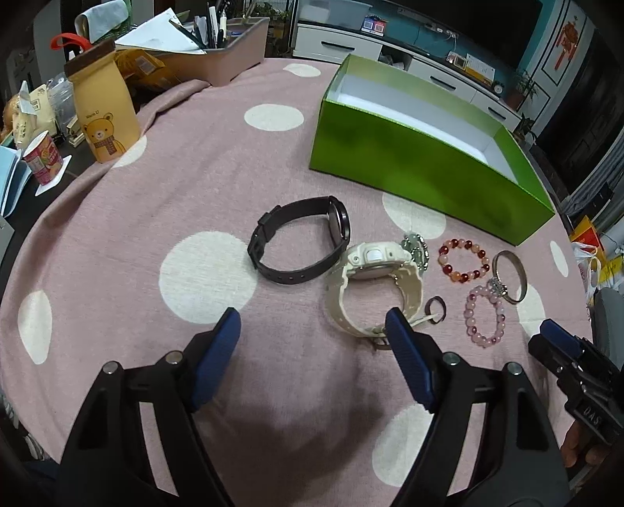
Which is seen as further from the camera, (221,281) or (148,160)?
(148,160)

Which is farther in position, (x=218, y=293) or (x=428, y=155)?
(x=428, y=155)

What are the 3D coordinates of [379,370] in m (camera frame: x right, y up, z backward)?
(0.044, -0.081, -0.138)

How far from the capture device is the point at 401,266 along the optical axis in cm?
14.9

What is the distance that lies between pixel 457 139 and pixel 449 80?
1652 mm

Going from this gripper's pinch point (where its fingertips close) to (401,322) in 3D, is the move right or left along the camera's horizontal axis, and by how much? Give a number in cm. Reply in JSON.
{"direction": "right", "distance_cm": 4.1}

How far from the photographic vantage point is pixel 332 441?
110 millimetres

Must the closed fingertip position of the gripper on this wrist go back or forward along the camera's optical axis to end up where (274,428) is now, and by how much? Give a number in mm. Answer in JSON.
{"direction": "back", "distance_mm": 20}

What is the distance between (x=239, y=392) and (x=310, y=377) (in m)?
0.044

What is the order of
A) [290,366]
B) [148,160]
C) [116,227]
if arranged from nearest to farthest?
1. [290,366]
2. [116,227]
3. [148,160]

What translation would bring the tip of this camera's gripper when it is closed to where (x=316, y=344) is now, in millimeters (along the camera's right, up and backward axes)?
(3, -26, -11)

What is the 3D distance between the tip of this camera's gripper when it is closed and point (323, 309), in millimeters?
25

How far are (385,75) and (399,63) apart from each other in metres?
1.654

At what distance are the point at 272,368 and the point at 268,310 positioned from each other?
0.123ft

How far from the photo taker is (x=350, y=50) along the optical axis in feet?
4.102

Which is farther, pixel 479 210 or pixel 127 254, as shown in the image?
pixel 479 210

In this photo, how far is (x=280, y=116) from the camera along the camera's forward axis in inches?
10.28

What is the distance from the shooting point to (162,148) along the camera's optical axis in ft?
0.673

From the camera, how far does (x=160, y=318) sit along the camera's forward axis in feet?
0.427

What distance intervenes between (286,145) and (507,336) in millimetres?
297

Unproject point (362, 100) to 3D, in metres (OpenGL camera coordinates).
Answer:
(0.078, 0.227, -0.316)

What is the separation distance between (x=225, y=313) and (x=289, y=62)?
49.1 cm

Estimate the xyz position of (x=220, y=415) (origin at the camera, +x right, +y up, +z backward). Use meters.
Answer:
(-0.054, -0.099, -0.109)

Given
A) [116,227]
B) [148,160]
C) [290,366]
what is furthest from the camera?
[148,160]

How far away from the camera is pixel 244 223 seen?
177 mm

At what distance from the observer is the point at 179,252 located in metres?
0.156

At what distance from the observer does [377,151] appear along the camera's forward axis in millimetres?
183
